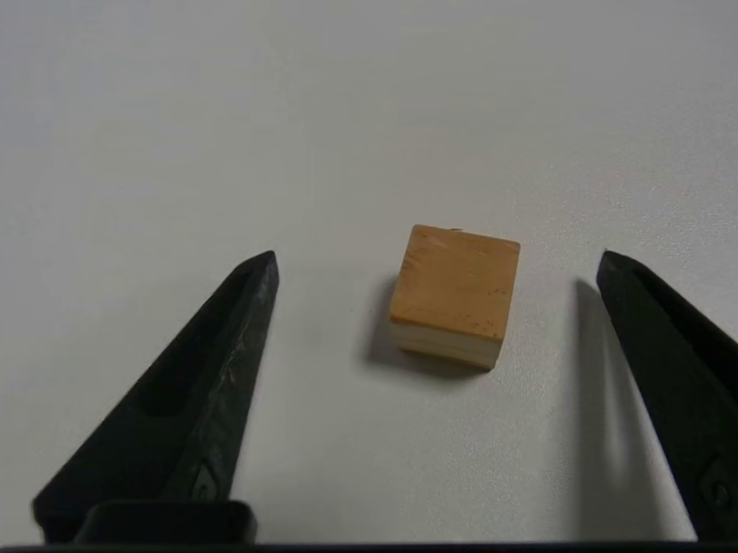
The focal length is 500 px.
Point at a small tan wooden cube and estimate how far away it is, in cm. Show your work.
Location: (455, 292)
Opposite edges: (395, 282), (510, 307)
Span in pixels = sqrt((510 - 395)^2 + (307 - 282)^2) = 118 px
True span ≈ 2.6 cm
Depth = focal length * true span / span in pixels = 500 * 2.6 / 118 = 11.0 cm
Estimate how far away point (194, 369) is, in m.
0.08
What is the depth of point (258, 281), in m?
0.11
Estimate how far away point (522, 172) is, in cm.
15.8
